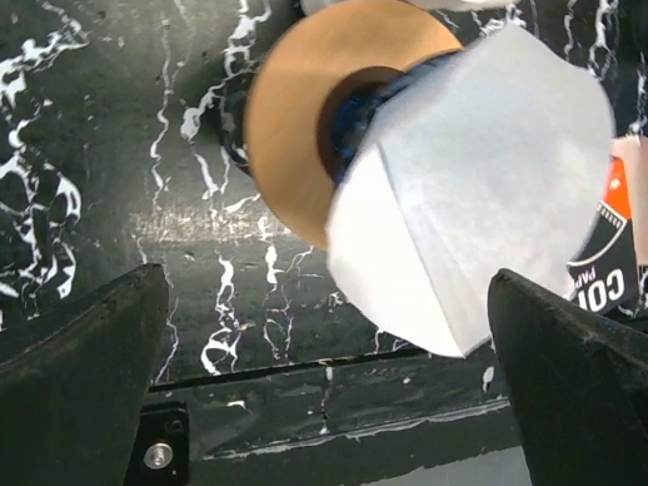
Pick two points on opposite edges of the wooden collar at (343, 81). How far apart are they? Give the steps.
Real size ≈ 10.7 cm
Edges: (264, 199), (398, 1)
Size in the image = √((398 − 264)² + (199 − 1)²) = 239 px
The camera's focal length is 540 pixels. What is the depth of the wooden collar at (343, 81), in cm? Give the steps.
Distance = focal length × real size ÷ size in the image = 540 × 10.7 ÷ 239 = 24.2 cm
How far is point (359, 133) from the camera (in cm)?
24.1
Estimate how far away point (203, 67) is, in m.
0.35
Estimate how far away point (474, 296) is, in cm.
19.1
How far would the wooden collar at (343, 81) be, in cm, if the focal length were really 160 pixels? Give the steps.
Distance = focal length × real size ÷ size in the image = 160 × 10.7 ÷ 239 = 7.2 cm
